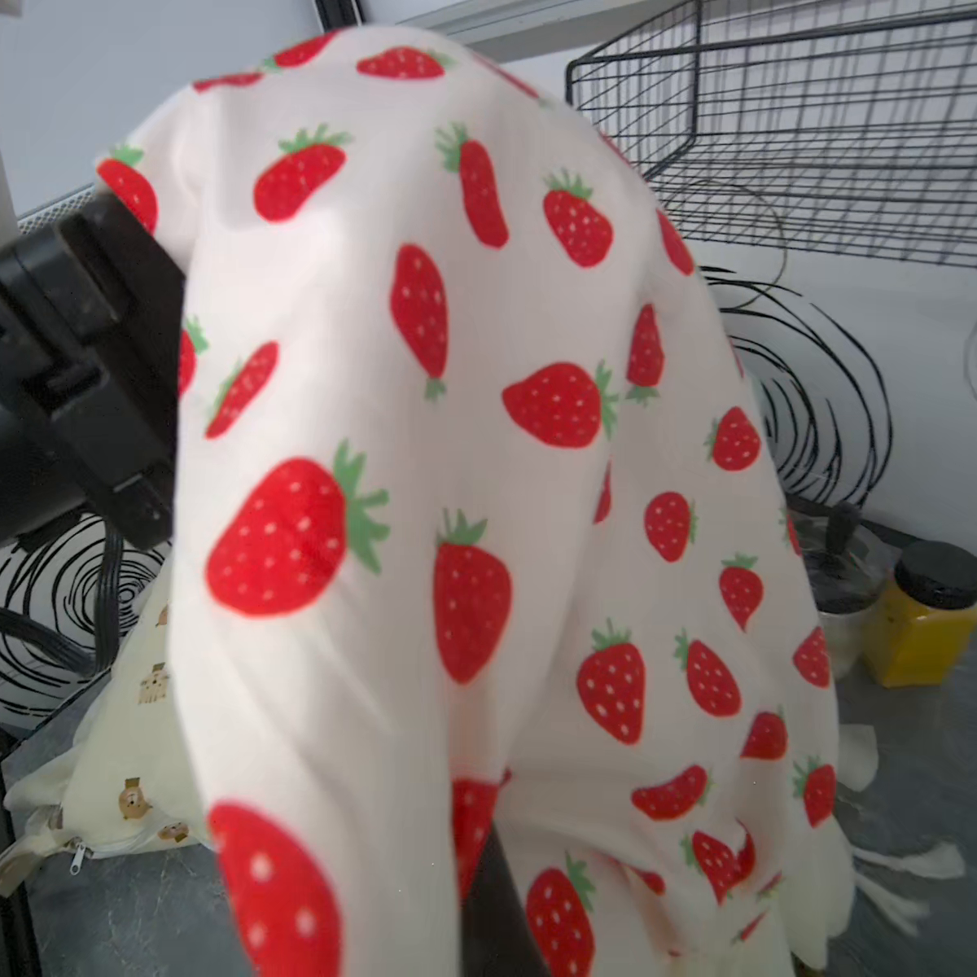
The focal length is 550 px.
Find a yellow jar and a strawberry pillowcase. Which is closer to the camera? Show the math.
Yellow jar: at (927, 619), depth ≈ 35.2 cm
Strawberry pillowcase: at (384, 334), depth ≈ 7.2 cm
Comparison: 7.2 < 35.2
Closer to the camera: strawberry pillowcase
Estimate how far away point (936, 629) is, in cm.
35.7
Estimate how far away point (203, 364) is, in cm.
7.4
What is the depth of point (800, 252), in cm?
45.8
